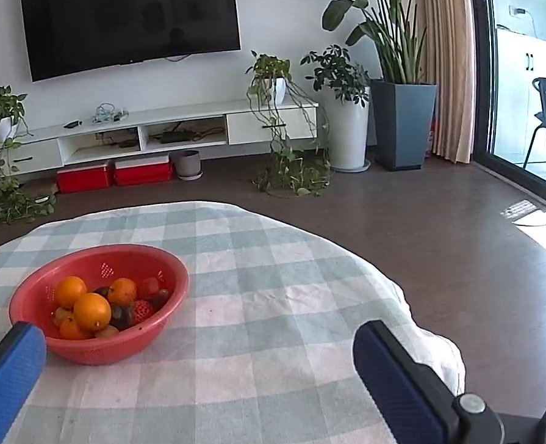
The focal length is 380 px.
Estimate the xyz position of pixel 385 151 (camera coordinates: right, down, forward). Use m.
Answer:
(0.737, -0.446, 2.320)

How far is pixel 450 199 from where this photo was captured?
189.8cm

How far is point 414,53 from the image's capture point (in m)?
2.005

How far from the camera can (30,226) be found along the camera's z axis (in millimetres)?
1715

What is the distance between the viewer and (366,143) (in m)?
2.468

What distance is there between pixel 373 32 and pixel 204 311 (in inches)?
84.81

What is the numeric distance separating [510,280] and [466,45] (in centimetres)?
162.0

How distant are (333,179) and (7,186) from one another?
1970 mm

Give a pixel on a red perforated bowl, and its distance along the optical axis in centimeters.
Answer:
[39,294], 36.2 centimeters

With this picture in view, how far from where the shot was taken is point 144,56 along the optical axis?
201.6cm

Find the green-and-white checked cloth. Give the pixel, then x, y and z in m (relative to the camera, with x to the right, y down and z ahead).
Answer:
(258,343), at (-0.011, 0.122, 0.364)

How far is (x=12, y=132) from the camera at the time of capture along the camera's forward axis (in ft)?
6.000

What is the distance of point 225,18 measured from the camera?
2022 mm

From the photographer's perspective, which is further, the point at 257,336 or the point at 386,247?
the point at 386,247

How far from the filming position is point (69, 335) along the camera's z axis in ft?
1.082

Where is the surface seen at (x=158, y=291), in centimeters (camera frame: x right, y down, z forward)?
(-12.4, 7.7, 39.3)

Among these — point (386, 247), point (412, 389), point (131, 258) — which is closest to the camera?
point (412, 389)

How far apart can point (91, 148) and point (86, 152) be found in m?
0.083

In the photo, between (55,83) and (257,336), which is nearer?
(257,336)
